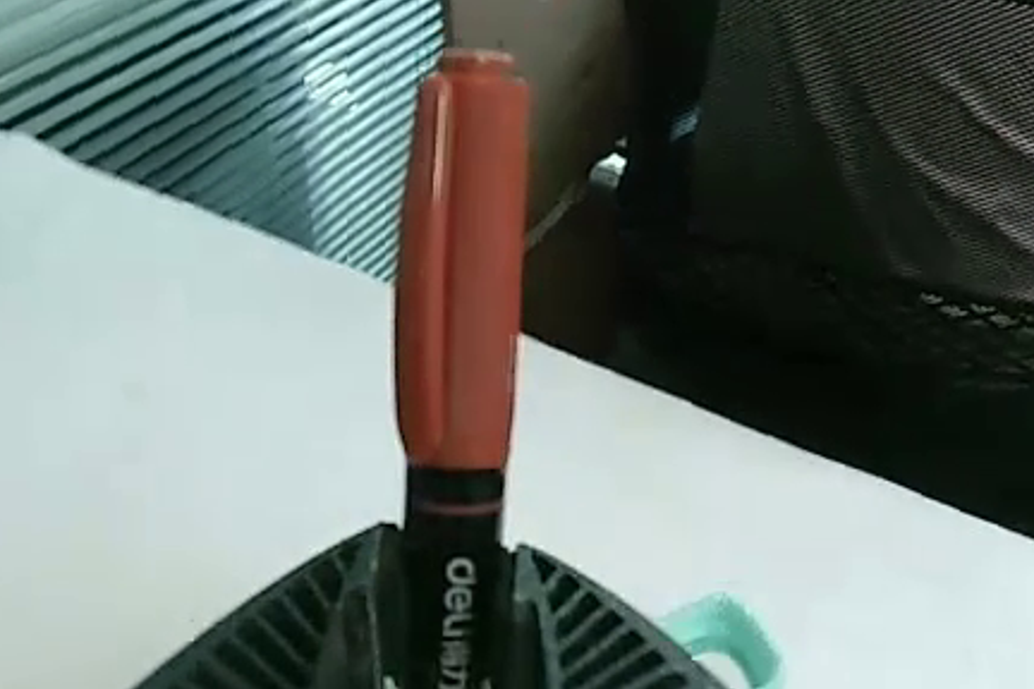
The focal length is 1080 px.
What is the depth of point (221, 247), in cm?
71.5
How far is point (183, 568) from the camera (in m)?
0.52
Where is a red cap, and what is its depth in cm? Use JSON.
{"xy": [465, 190], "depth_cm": 12.5}
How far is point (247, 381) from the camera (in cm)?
62.0
